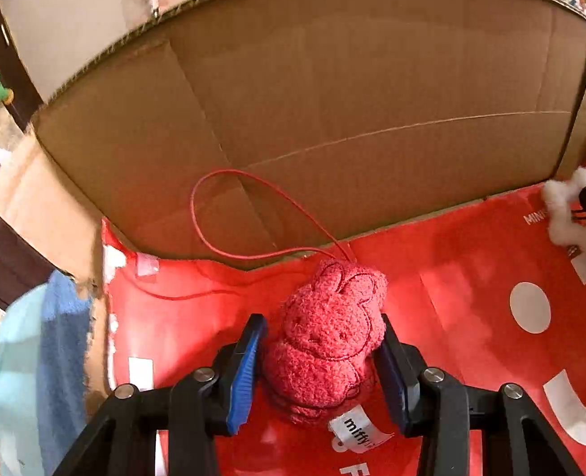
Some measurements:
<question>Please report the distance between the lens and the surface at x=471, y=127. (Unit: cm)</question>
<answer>10.3</answer>
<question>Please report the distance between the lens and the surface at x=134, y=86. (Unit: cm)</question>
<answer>7.0</answer>
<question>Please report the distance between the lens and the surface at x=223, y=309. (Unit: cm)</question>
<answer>13.4</answer>
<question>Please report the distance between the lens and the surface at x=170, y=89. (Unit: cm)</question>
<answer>7.5</answer>
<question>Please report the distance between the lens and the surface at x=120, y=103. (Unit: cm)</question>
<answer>7.3</answer>
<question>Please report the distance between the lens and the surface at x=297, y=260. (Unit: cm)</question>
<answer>15.7</answer>
